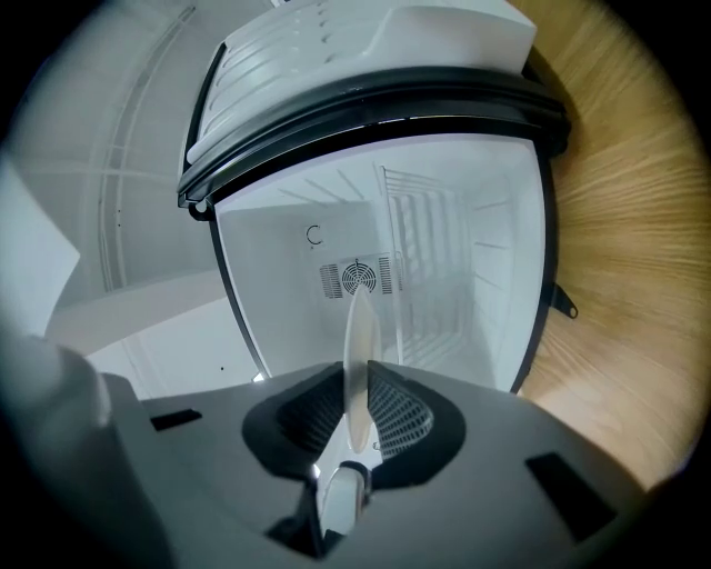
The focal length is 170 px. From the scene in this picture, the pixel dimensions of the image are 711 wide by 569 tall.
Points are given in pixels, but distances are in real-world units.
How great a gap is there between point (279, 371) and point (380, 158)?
37.5 centimetres

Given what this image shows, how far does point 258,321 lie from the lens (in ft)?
0.852

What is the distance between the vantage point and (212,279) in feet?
3.089

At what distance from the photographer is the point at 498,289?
221 millimetres

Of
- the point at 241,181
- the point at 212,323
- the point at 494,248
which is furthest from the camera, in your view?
the point at 212,323

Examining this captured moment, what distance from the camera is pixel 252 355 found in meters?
0.263

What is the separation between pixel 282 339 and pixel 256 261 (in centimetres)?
15.8

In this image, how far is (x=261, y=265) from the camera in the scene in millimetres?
277

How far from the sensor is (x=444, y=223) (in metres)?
0.319

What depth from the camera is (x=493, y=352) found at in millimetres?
231

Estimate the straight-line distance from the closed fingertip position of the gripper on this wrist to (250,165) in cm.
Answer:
21.0

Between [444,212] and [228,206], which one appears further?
[444,212]

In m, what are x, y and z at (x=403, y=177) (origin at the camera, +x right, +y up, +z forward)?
(0.068, 0.151, 0.213)

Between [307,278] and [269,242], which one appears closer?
[269,242]

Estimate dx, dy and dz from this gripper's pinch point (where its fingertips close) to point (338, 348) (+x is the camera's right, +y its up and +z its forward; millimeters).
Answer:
(-40, -121, 319)

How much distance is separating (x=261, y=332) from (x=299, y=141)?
0.928 feet

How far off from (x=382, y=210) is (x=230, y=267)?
0.995 ft

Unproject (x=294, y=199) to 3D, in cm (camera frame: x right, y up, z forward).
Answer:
(-9.6, 13.0, 23.8)

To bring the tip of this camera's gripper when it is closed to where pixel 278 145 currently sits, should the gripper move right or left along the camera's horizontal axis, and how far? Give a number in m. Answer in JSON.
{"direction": "left", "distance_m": 0.066}

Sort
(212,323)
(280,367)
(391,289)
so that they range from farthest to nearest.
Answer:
1. (212,323)
2. (391,289)
3. (280,367)

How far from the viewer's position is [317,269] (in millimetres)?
412

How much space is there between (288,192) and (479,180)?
0.287m

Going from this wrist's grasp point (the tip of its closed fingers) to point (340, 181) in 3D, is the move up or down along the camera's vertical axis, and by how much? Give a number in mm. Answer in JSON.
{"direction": "up", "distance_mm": 190}

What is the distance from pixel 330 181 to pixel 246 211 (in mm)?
143

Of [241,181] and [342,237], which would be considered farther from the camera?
[342,237]

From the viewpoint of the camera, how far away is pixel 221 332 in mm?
2116

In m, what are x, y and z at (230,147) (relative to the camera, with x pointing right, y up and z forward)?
(-0.122, 0.132, 0.113)
